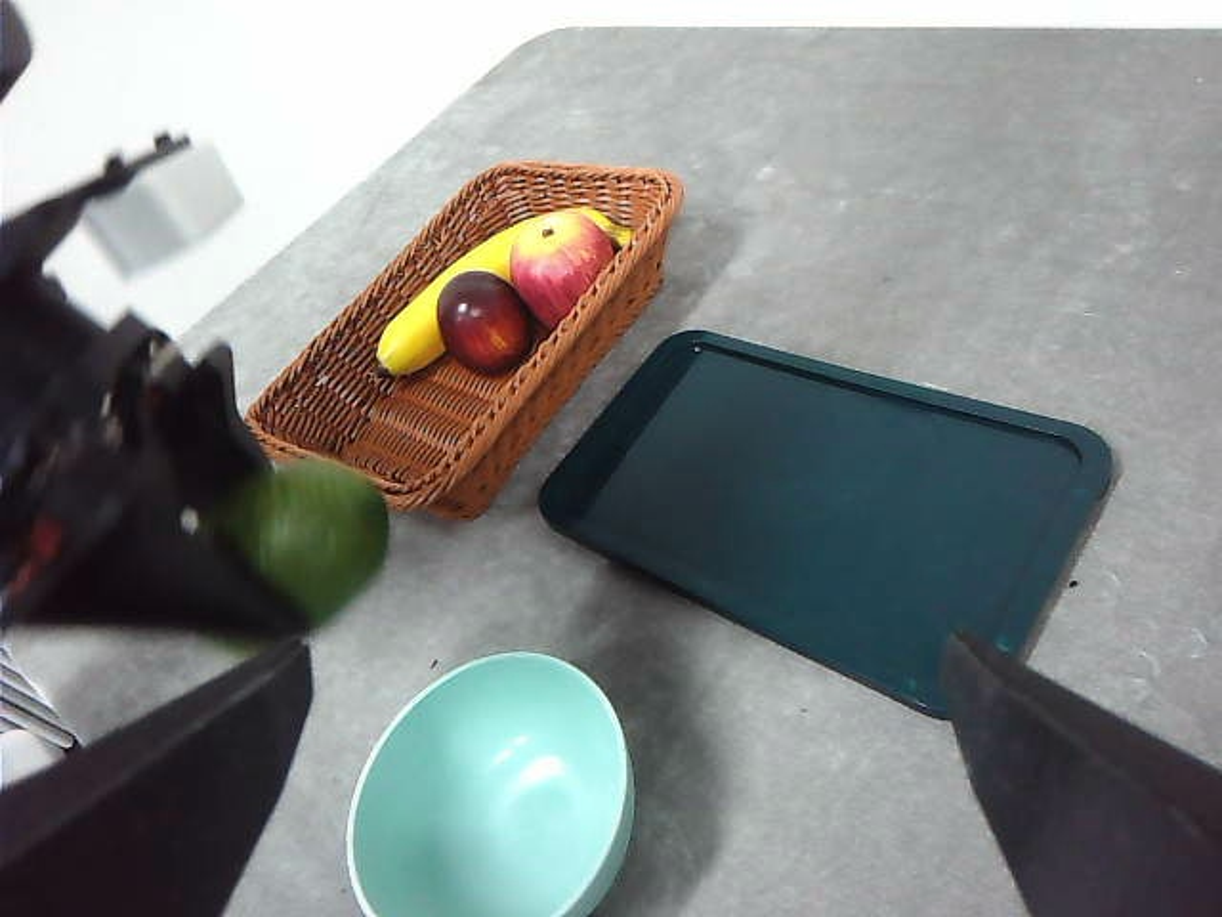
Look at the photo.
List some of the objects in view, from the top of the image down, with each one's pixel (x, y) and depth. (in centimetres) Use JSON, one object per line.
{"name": "red apple", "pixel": [554, 258], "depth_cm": 53.7}
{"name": "red apple", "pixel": [484, 323], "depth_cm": 54.1}
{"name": "yellow banana", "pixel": [413, 339], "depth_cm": 57.4}
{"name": "brown wicker basket", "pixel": [443, 440], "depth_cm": 55.7}
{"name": "dark green tray", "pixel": [856, 522], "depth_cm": 42.4}
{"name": "mint green bowl", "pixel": [505, 788], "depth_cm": 38.8}

